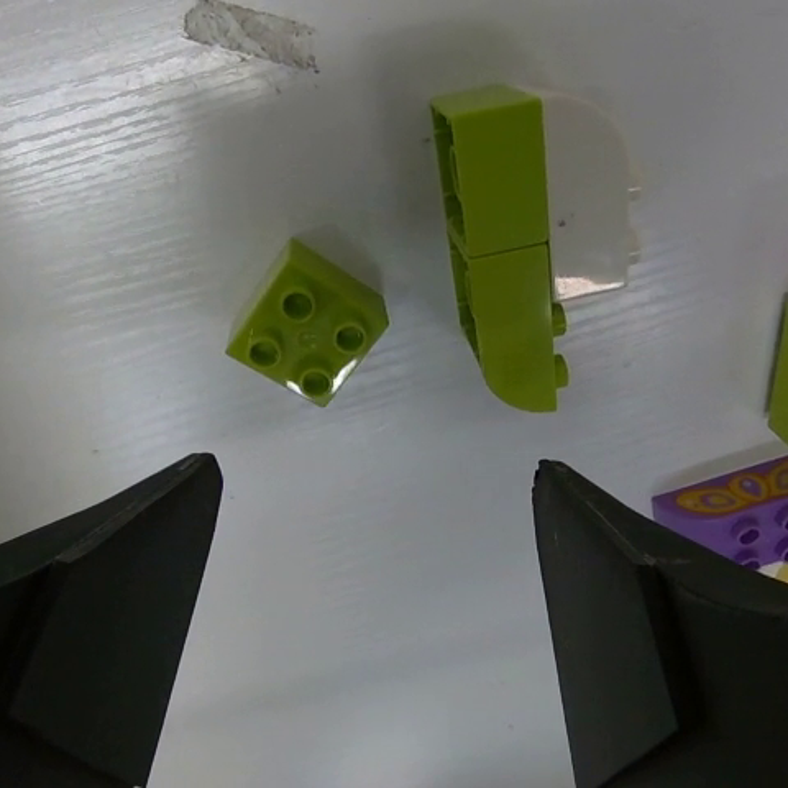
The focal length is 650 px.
forward end effector travel left to the small lime green brick seen at 312,320	1.6 inches
